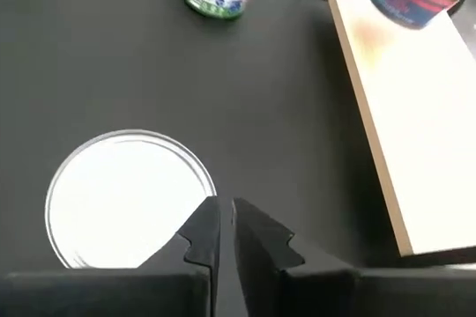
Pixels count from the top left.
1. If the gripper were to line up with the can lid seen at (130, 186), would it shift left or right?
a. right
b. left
b. left
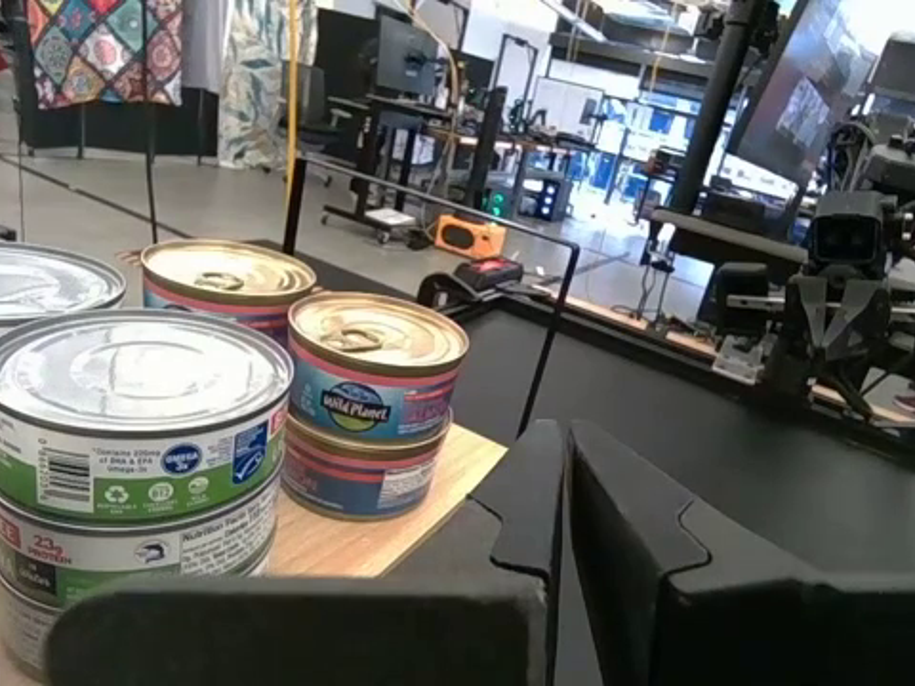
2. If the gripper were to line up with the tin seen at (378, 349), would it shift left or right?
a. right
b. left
b. left
